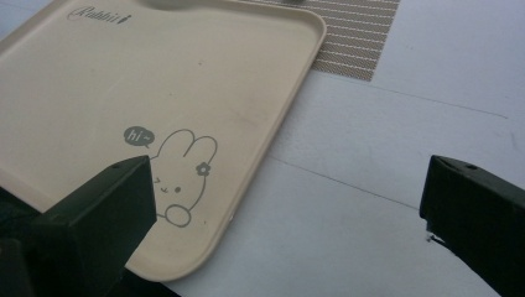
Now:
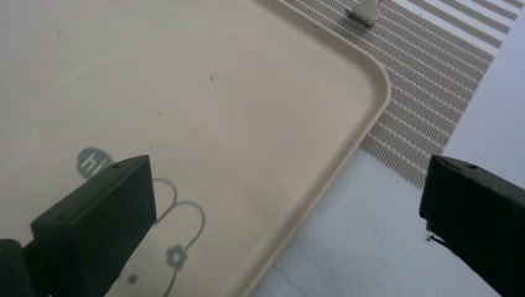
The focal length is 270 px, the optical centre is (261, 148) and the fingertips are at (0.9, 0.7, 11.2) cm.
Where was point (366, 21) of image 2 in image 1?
out of view
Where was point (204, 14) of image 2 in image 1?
[185, 28]
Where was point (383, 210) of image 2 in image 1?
[344, 102]
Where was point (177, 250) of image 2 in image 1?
[203, 165]
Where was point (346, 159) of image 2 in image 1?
[302, 79]
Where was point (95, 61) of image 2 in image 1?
[120, 79]
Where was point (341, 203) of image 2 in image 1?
[311, 107]
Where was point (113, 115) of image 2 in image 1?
[140, 105]
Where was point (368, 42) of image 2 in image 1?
[306, 6]
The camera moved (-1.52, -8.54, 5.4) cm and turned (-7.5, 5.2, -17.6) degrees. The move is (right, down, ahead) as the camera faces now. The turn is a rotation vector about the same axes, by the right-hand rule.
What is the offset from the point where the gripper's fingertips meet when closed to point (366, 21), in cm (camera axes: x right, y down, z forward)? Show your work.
Same point in image 1: out of view, so can't triangulate
Estimated depth ~ 23.3 cm
Right of the camera = (x - centre x) * depth / focal length = (366 - 261) * 23.3 / 270 = 9.1 cm
Down from the camera = (y - centre y) * depth / focal length = (21 - 148) * 23.3 / 270 = -11.0 cm
From the fingertips = (right, down, depth) - fingertips = (9.1, -11.0, 23.3) - (0.9, 0.7, 11.2) = (8.2, -11.7, 12.1) cm
Between the fingers? no
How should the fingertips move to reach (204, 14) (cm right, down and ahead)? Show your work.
Same point in image 1: (185, 28)
Lens distortion: small
With the camera's turn undone = (185, 28) rotated by (7.5, -5.2, 17.6) degrees = (201, -44)
Disparity in y = -44 - 14 = -58 px
Pixels from centre = -44 - 148 = -192 px
Depth = (focal length * move down - pixels from centre * move ahead) / disparity = (270 * (-8.54) - (-192) * 5.4) / (-58) = (-2305.8 - (-1036.8)) / (-58) = -1269 / (-58) = 21.9 cm
Right of the camera ~ -4.7 cm
Down from the camera ~ -11.0 cm
From the fingertips = (right, down, depth) - fingertips = (-4.7, -11.0, 21.9) - (0.9, 0.7, 11.2) = (-5.6, -11.7, 10.7) cm
Between the fingers? no
